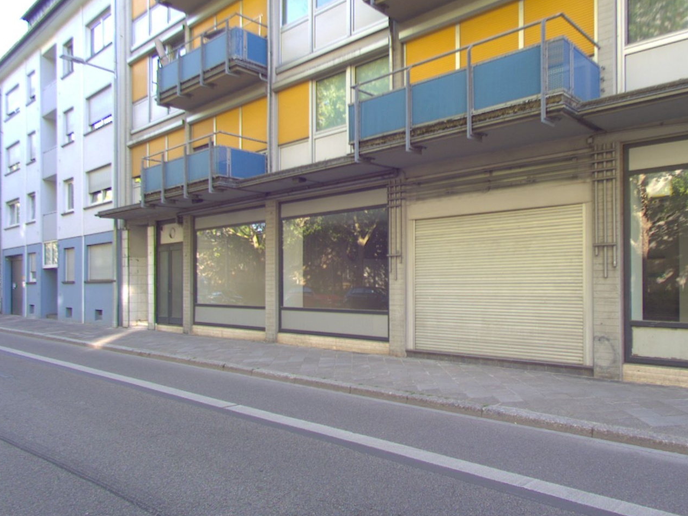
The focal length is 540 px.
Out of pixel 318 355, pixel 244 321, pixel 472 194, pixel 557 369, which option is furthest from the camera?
pixel 244 321

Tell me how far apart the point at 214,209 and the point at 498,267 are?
8617mm

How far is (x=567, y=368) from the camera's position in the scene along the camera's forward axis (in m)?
8.12

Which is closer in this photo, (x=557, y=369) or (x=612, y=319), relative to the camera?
(x=612, y=319)

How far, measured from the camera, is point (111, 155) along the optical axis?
65.7ft

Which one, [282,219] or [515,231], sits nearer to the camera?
[515,231]

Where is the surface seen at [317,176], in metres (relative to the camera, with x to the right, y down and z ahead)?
(-0.52, -1.61, 11.27)

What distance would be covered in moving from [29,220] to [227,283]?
15550 millimetres

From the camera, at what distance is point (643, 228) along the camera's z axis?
798 cm

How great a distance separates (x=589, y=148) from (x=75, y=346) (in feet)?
46.8

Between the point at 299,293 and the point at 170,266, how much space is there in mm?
5431

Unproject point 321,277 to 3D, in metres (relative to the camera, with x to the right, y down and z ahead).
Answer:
(-0.80, 0.68, 19.62)

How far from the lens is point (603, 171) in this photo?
7.77 meters

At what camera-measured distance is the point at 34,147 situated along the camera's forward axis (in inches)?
1064

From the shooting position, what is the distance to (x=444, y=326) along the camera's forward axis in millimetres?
9803

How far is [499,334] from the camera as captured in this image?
8982 mm

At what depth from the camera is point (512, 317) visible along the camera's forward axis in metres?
8.81

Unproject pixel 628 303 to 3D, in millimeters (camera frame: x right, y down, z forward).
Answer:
(4110, 630, 7587)

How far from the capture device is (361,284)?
21.1 m

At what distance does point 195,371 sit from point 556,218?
708 centimetres

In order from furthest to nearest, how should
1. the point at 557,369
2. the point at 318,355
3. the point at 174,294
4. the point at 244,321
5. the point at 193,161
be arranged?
the point at 174,294, the point at 244,321, the point at 193,161, the point at 318,355, the point at 557,369

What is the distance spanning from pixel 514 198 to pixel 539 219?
560 millimetres

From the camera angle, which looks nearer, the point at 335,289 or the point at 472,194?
the point at 472,194
